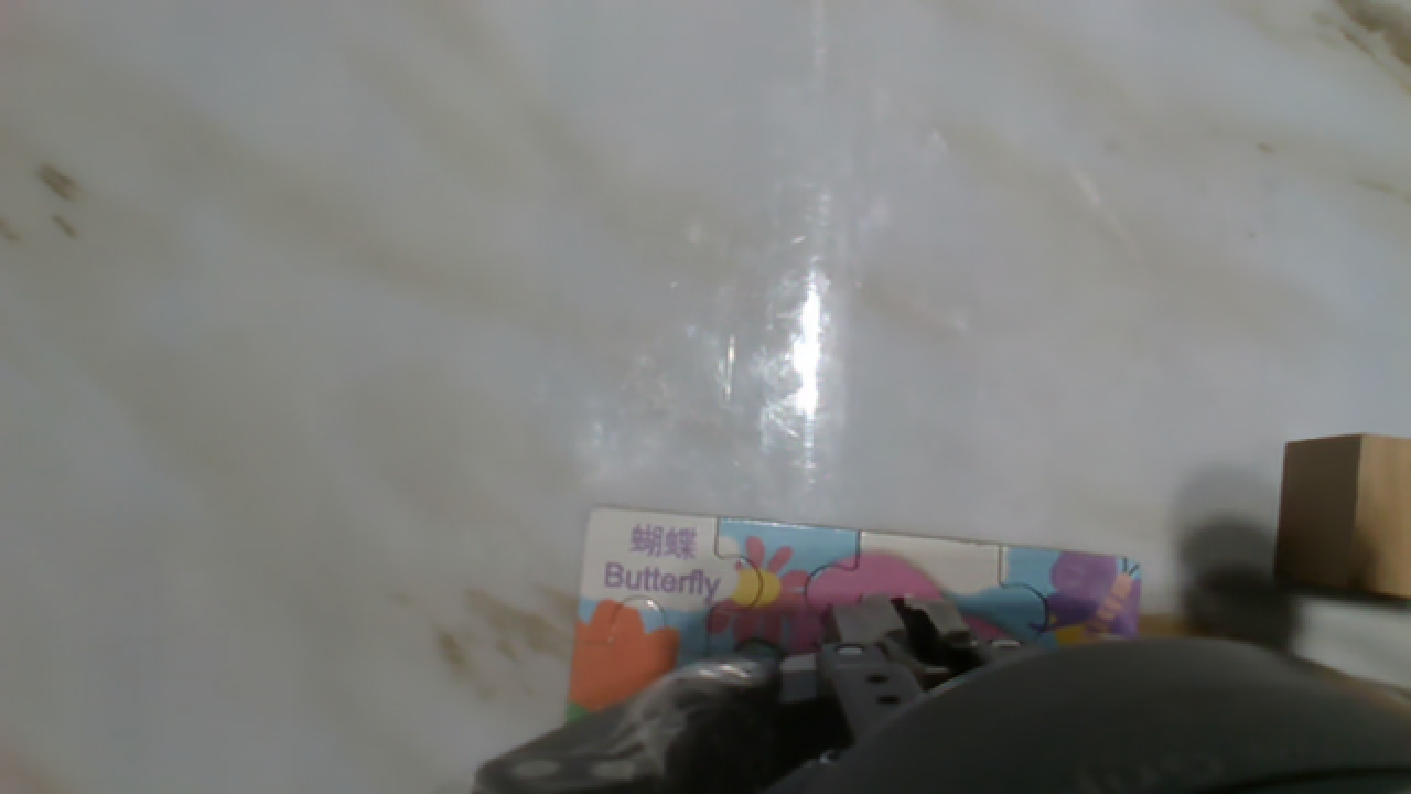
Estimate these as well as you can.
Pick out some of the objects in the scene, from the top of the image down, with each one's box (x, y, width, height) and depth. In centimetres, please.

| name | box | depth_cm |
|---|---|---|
| wooden block | [1277, 434, 134, 164] | 19.3 |
| colorful butterfly jigsaw puzzle | [569, 509, 571, 206] | 21.9 |

